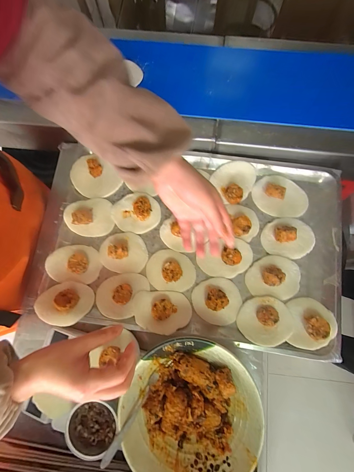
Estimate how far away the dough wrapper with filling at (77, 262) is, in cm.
45.7
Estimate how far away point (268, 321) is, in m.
0.41
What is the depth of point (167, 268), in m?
0.44
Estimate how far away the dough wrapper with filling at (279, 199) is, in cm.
47.1
